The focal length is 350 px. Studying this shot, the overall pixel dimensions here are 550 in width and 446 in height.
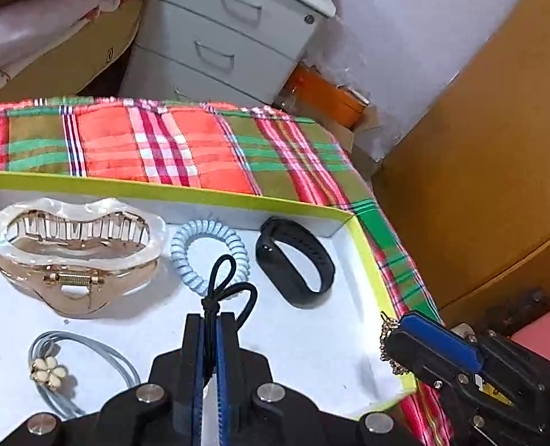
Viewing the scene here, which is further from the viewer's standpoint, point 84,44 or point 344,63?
point 344,63

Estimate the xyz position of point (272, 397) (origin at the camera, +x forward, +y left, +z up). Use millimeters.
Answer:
(77, -1, -42)

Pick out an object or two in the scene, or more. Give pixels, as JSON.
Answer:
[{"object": "box", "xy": [157, 183]}, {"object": "black hair tie", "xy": [211, 307]}]

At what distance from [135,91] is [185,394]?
92.7 centimetres

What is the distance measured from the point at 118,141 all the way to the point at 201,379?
0.20 metres

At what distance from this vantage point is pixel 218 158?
0.27 metres

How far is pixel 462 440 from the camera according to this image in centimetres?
12.2

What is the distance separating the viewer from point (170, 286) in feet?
0.64

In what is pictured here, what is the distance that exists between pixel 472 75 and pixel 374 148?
0.55m

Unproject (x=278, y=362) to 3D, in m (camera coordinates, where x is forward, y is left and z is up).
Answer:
(0.206, -0.004, -0.086)

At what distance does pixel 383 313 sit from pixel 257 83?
0.72 meters

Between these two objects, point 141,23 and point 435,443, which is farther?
point 141,23

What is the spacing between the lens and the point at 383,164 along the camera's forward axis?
1466 mm

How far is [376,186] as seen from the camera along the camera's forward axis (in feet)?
4.78

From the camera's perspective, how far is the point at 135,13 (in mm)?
667

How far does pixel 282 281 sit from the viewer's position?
23.4 cm

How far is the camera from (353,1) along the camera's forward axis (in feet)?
3.40

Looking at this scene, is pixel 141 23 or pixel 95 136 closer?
pixel 95 136
